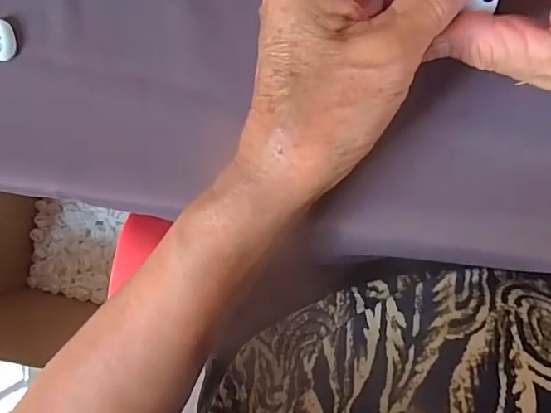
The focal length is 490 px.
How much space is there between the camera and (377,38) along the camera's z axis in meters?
0.169

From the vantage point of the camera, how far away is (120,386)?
8.75 inches

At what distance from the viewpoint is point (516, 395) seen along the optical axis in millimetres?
221

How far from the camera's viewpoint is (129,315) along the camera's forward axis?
0.218 m

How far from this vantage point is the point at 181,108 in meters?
0.270

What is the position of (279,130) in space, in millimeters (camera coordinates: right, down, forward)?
(1, -27, 175)

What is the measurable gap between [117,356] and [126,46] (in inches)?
6.36

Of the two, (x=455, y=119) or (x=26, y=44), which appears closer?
(x=455, y=119)

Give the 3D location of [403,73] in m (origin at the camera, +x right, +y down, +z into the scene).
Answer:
(0.045, -0.047, 0.173)

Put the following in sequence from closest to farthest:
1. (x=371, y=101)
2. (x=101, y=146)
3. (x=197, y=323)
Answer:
1. (x=371, y=101)
2. (x=197, y=323)
3. (x=101, y=146)

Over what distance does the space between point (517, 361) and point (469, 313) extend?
3.2cm

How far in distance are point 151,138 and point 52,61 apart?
0.232ft

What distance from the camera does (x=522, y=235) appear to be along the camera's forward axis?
0.811 feet

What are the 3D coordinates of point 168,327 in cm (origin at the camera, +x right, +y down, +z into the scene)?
(-4.5, 5.1, 21.1)

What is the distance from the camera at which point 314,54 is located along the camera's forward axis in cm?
17.3

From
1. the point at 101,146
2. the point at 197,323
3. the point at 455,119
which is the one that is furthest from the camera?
the point at 101,146

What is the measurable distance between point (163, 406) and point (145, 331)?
4.5 cm

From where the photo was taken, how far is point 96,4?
0.895 feet

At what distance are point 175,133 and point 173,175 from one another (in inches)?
0.94

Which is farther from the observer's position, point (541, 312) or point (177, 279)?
point (541, 312)

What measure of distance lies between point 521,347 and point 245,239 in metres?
0.151

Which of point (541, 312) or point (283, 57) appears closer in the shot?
point (283, 57)

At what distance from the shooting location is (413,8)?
0.572 ft
